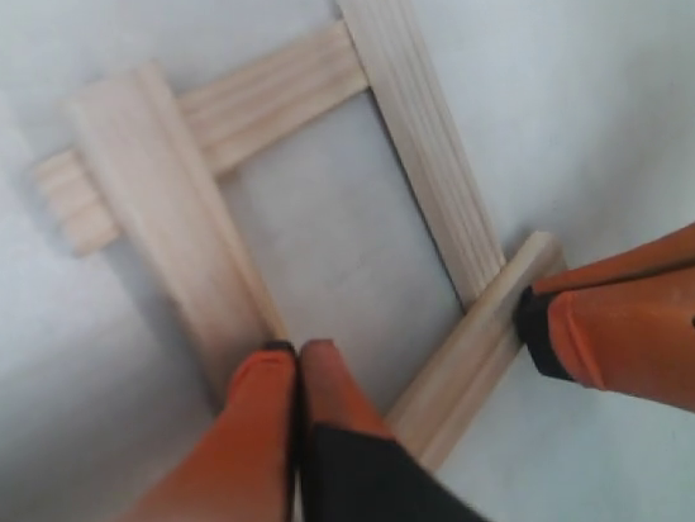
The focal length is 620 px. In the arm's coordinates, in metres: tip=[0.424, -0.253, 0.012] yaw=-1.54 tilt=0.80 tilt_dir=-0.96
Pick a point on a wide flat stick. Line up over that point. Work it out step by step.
Wide flat stick: at (162, 198)
Where the gripper would land: (242, 371)
Gap right in the image ~ -0.026 m
Gap up in the image ~ 0.036 m
Image right, in the arm's axes = (cos(yaw), sin(yaw)) = (cos(-1.54), sin(-1.54)) = (0.031, -1.000)
Image up, in the arm's axes = (-sin(yaw), cos(yaw)) = (1.000, 0.031)
Move = gap right * image right + gap up * image up = -0.026 * (0.031, -1.000) + 0.036 * (1.000, 0.031) = (0.035, 0.027) m
Target = tip + move = (0.424, -0.253) + (0.035, 0.027) = (0.459, -0.226) m
Length of the move = sqrt(0.035**2 + 0.027**2) = 0.044 m
Lined up already (within 0.02 m)? 0.044 >= 0.02, so no
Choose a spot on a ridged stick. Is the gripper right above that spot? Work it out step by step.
Ridged stick: at (258, 89)
Where the gripper would land: (242, 371)
Gap right in the image ~ -0.001 m
Gap up in the image ~ 0.060 m
Image right, in the arm's axes = (cos(yaw), sin(yaw)) = (cos(-1.54), sin(-1.54)) = (0.031, -1.000)
Image up, in the arm's axes = (-sin(yaw), cos(yaw)) = (1.000, 0.031)
Move = gap right * image right + gap up * image up = -0.001 * (0.031, -1.000) + 0.060 * (1.000, 0.031) = (0.060, 0.003) m
Target = tip + move = (0.424, -0.253) + (0.060, 0.003) = (0.484, -0.250) m
Length of the move = sqrt(0.060**2 + 0.003**2) = 0.060 m
Lined up (within 0.02 m)? 0.060 >= 0.02, so no
